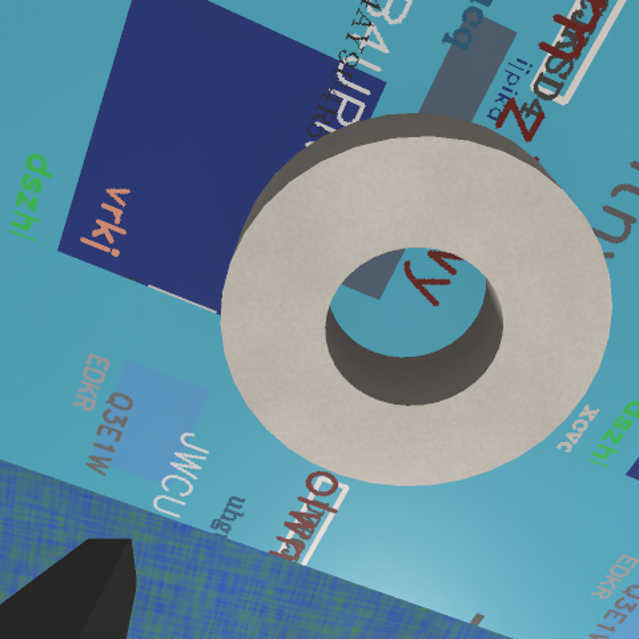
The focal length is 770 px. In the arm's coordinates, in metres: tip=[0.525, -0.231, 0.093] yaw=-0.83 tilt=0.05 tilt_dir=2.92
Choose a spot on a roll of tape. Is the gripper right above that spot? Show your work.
Roll of tape: at (447, 388)
Where the gripper would land: (377, 285)
Offset right in the image ≈ 0.013 m
Offset up in the image ≈ -0.014 m
Image right, in the arm's axes = (cos(yaw), sin(yaw)) = (cos(-0.83), sin(-0.83)) = (0.675, -0.738)
Image up, in the arm's axes = (-sin(yaw), cos(yaw)) = (0.738, 0.675)
Move = offset right × image right + offset up × image up = 0.013 × (0.675, -0.738) + (-0.014) × (0.738, 0.675) = (-0.002, -0.019) m
Goal = tip + move = (0.525, -0.231) + (-0.002, -0.019) = (0.523, -0.250) m
Distance to move = √((-0.002)² + (-0.019)²) = 0.019 m
Lined up (within 0.02 m)? 0.019 < 0.02, so yes
